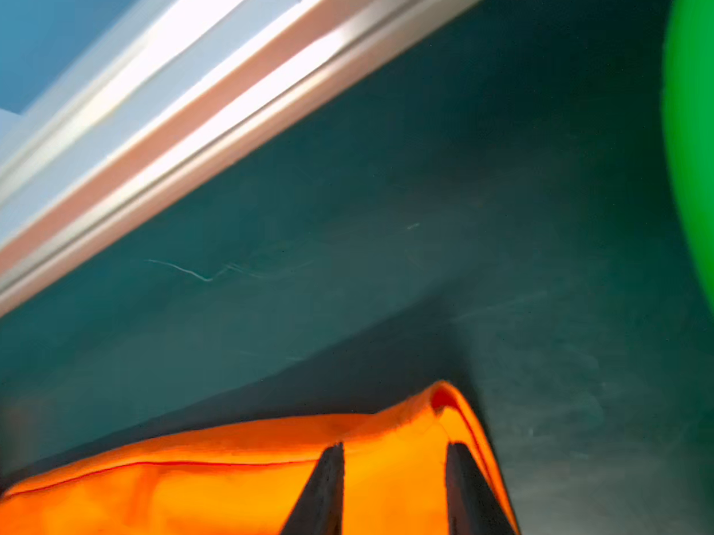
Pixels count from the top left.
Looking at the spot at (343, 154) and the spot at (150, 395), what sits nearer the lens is the spot at (343, 154).
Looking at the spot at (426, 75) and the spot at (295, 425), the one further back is the spot at (295, 425).
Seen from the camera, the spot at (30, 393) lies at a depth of 288 millimetres.
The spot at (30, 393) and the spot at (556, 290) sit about 340 millimetres from each other.
